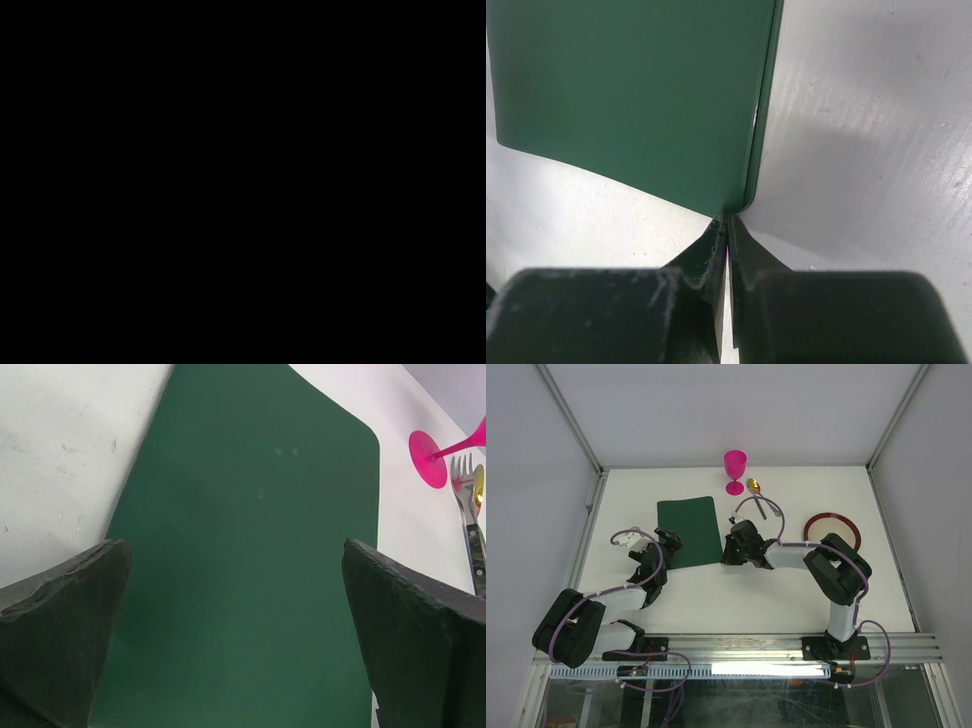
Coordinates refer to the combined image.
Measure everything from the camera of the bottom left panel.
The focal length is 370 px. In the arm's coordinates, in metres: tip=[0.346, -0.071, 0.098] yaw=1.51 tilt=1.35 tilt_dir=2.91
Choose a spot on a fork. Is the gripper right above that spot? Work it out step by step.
Fork: pixel (472, 519)
Where the gripper would land: (153, 581)
Gap right in the picture ~ 0.386 m
Gap up in the picture ~ 0.120 m
Picture right, in the arm's axes = (cos(yaw), sin(yaw)) = (cos(1.51), sin(1.51)) = (0.061, 0.998)
Picture up, in the arm's axes = (-sin(yaw), cos(yaw)) = (-0.998, 0.061)
Move = gap right * picture right + gap up * picture up = 0.386 * (0.061, 0.998) + 0.120 * (-0.998, 0.061) = (-0.096, 0.393) m
New position = tip + move = (0.346, -0.071) + (-0.096, 0.393) = (0.250, 0.322) m
Length of the move = sqrt((-0.096)**2 + 0.393**2) = 0.405 m
Lined up (within 0.02 m)? 0.405 >= 0.02, so no
